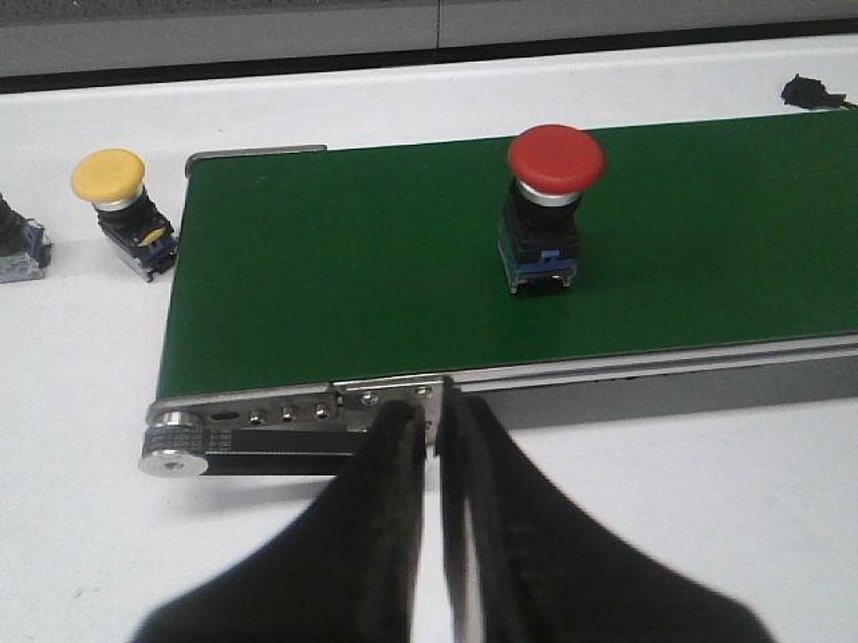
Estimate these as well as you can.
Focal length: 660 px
[request] If crop_x is updated from the yellow button at 109,177's center x to the red button at 558,160's center x, does the crop move toward the left or right?
[reply] right
[request] A crop window starts centred on the image; to move it farther from the yellow button at 109,177, should it slide left or right?
[reply] right
